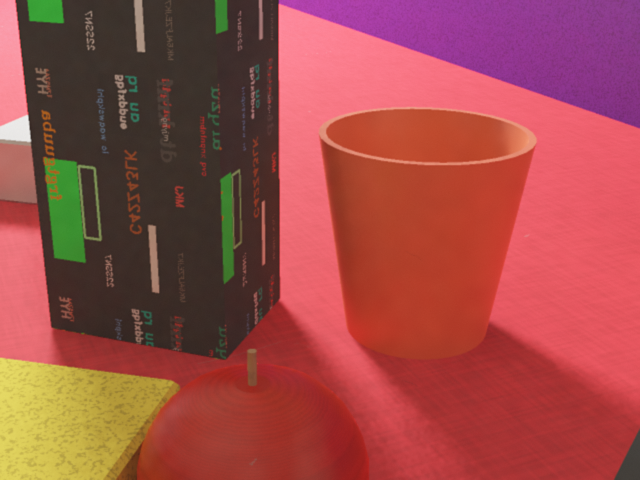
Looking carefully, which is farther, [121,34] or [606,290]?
[606,290]

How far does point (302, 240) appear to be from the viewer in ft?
1.681

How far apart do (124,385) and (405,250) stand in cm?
12.7

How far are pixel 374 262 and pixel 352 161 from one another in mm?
44

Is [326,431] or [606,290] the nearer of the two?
[326,431]

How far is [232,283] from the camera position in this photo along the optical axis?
1.249 feet

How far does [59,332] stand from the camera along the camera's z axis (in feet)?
1.338

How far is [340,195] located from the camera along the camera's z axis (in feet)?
1.221

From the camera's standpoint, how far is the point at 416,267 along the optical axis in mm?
366

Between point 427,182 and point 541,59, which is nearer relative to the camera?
point 427,182

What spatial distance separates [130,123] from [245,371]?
0.141 metres

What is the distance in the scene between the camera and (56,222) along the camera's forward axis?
1.275 ft

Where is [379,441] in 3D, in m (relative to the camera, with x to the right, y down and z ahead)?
(0.022, 0.073, 0.333)

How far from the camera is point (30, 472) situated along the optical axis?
24.9 centimetres

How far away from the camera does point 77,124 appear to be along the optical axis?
14.48 inches

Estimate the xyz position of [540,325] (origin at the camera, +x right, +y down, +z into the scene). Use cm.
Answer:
(10.1, 3.9, 41.9)
